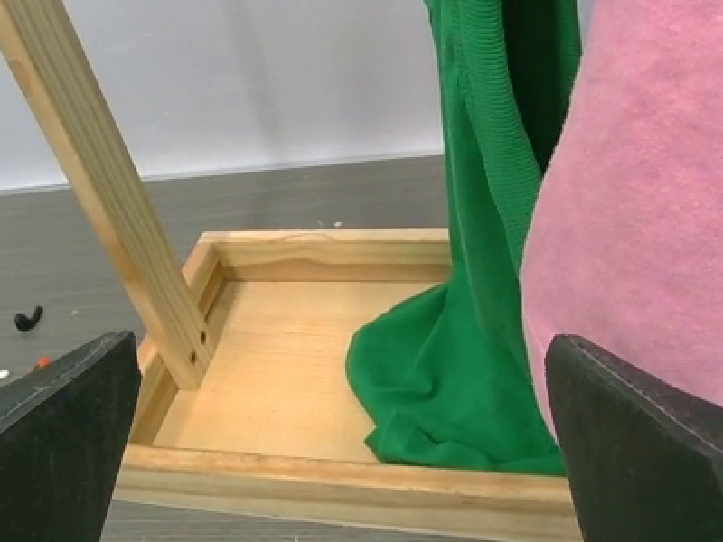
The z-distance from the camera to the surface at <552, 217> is 185 millimeters.
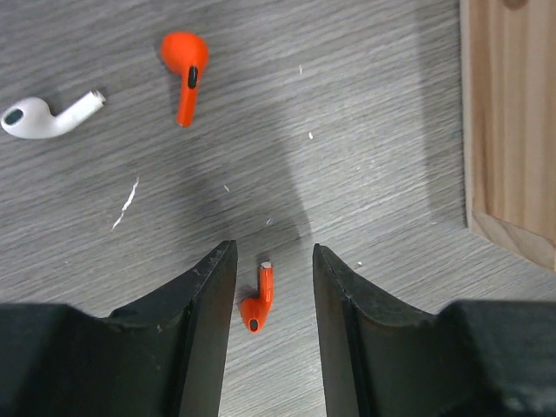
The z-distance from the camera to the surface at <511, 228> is 149 millimeters.
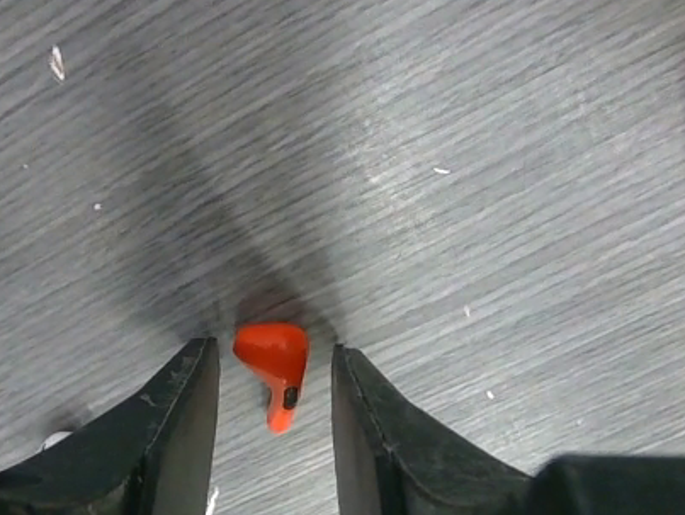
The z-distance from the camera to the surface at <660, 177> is 144 millimeters.
